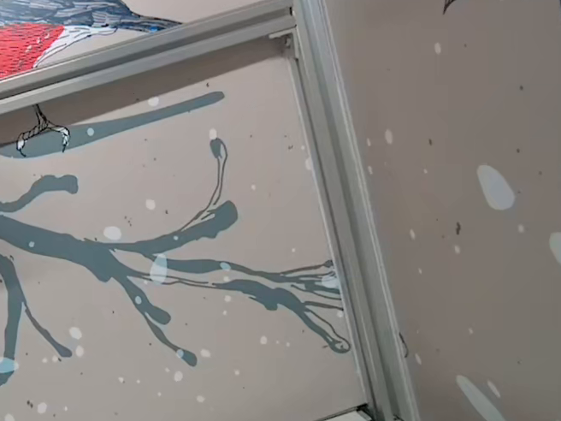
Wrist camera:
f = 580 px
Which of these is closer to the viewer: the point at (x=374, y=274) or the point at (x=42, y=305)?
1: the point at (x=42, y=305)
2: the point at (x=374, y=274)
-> 1: the point at (x=42, y=305)
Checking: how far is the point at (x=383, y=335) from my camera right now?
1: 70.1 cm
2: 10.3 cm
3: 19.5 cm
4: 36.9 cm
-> 1: 70.1 cm
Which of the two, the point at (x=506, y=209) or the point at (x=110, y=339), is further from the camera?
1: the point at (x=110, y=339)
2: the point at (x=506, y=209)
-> 1: the point at (x=110, y=339)
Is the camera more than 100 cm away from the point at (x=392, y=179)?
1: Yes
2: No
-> 2: No
